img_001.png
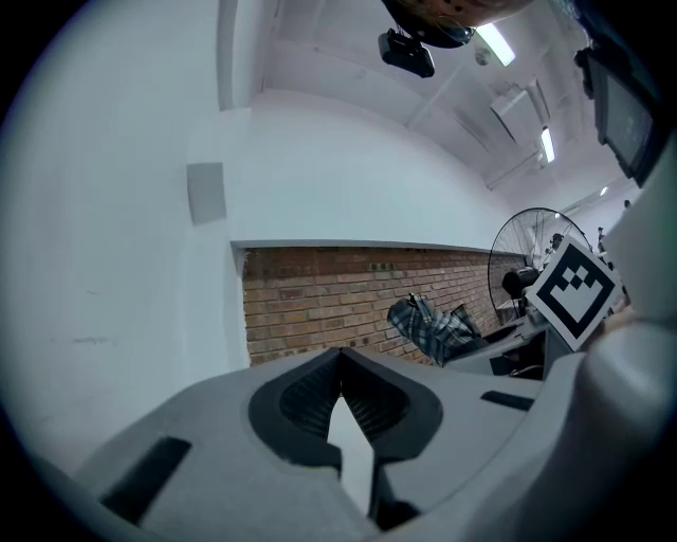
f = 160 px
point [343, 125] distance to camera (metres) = 1.095
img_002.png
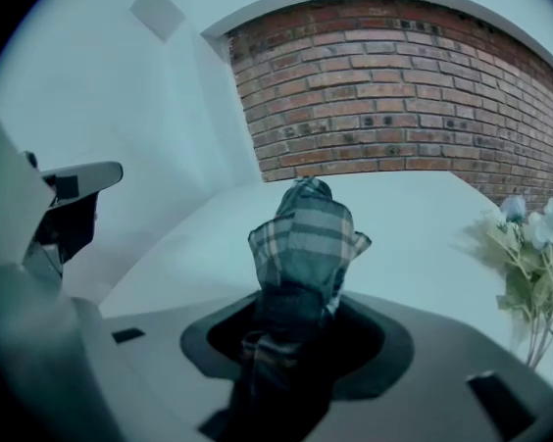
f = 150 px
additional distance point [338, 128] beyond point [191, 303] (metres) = 0.330
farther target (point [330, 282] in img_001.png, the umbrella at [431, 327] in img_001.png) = point [330, 282] in img_001.png
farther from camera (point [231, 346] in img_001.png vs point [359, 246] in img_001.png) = point [359, 246] in img_001.png
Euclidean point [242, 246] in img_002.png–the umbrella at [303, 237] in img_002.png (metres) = 0.189
